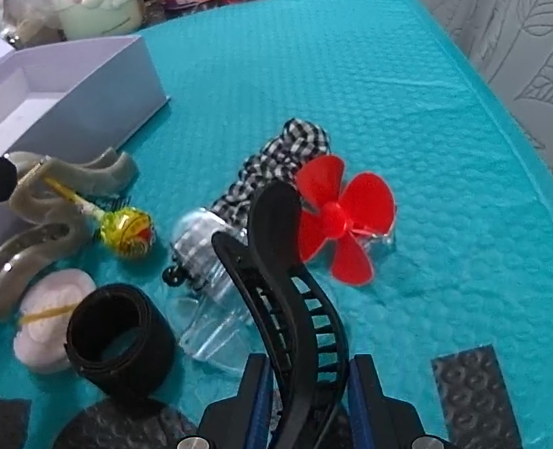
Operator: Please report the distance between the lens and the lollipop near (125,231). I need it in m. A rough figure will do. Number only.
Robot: 0.18
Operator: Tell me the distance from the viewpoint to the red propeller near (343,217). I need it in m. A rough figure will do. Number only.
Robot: 0.16
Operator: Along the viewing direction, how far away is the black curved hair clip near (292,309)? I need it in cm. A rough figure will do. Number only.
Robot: 11
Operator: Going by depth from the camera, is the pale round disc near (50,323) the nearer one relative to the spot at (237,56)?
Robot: Yes
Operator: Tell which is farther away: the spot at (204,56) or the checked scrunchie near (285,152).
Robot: spot at (204,56)
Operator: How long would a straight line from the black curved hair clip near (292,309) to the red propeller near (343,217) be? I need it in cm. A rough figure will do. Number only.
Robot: 6
